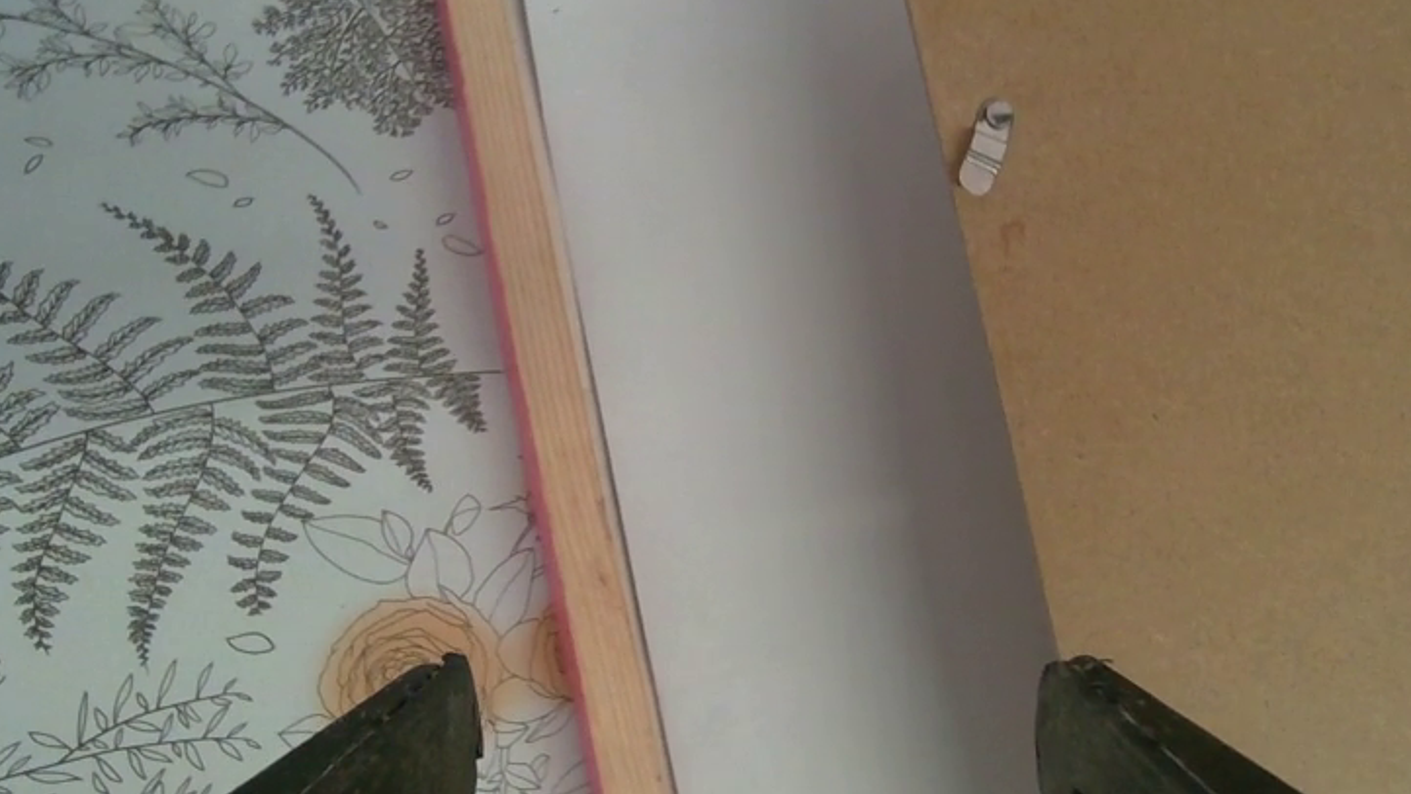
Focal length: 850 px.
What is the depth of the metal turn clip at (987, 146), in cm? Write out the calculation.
Actual span: about 2.1 cm
Edges: (973, 192), (1003, 101)
Span in pixels = sqrt((1003 - 973)^2 + (192 - 101)^2) = 96 px
Distance from the camera = focal length * actual span / span in pixels = 850 * 2.1 / 96 = 18.6 cm
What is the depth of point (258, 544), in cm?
19.1
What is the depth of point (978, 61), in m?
0.19
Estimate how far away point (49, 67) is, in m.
0.19
